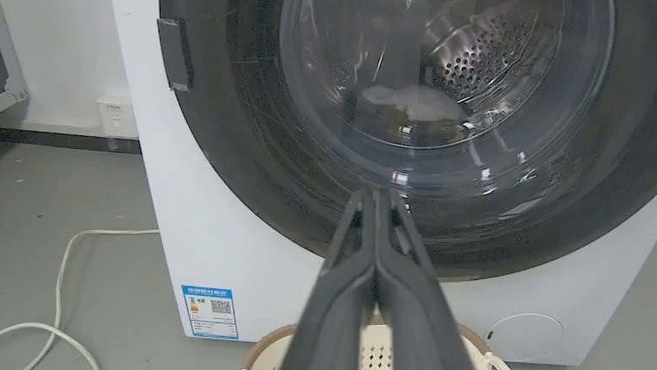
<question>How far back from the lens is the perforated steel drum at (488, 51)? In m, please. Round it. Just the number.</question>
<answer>0.41</answer>
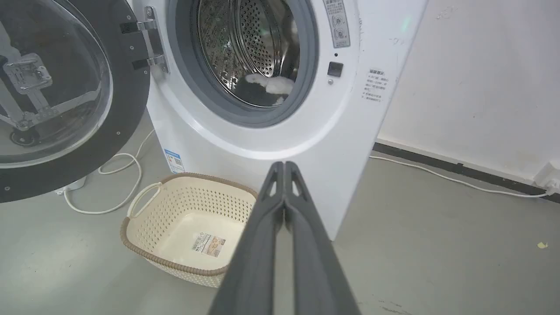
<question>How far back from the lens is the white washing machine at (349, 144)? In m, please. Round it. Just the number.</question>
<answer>0.40</answer>
